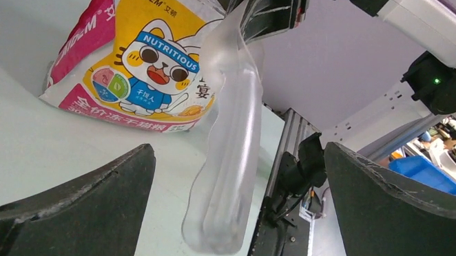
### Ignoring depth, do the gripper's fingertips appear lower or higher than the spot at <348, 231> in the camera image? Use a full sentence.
The gripper's fingertips are higher in the camera image.

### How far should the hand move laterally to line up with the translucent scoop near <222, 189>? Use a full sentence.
Seen from the wrist camera, the translucent scoop near <222, 189> is offset from the fingertips by 0.6 cm left.

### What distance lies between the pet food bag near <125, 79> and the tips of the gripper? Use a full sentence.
Measured from the fingertips, the pet food bag near <125, 79> is 32.4 cm away.

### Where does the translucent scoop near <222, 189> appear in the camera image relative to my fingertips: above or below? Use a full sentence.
The translucent scoop near <222, 189> appears below the fingertips in the camera image.

